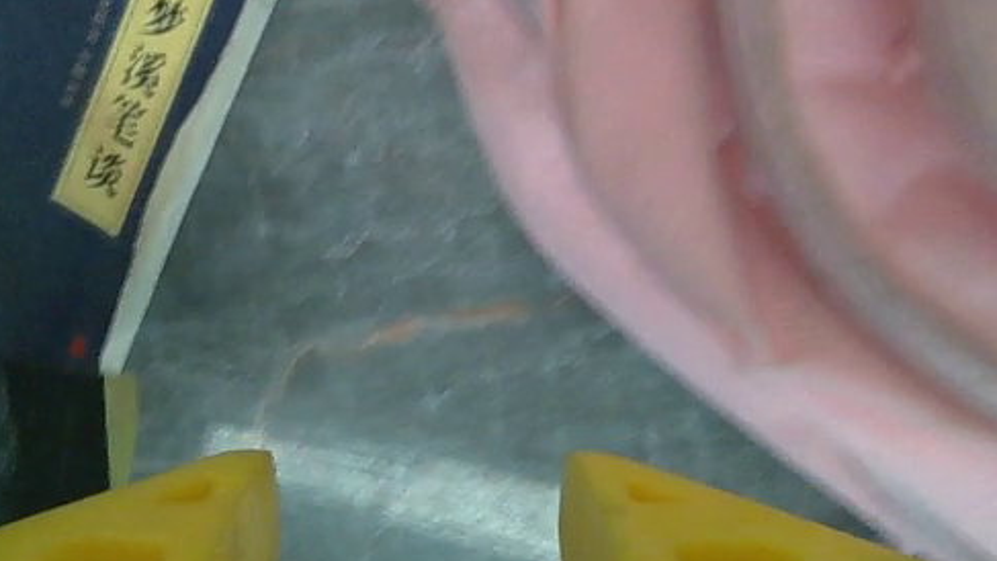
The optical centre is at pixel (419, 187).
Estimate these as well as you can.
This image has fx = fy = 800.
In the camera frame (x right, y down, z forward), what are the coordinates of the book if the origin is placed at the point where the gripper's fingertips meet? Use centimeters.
(-11.6, -8.9, 17.8)
